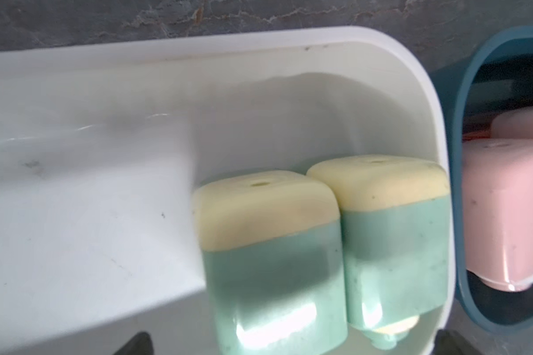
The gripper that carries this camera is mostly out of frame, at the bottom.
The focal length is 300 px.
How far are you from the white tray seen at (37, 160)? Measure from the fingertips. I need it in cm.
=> ~14.3 centimeters
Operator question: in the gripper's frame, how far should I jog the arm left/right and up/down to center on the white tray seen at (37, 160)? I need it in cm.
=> 12.1 centimeters to the left, then 3.3 centimeters up
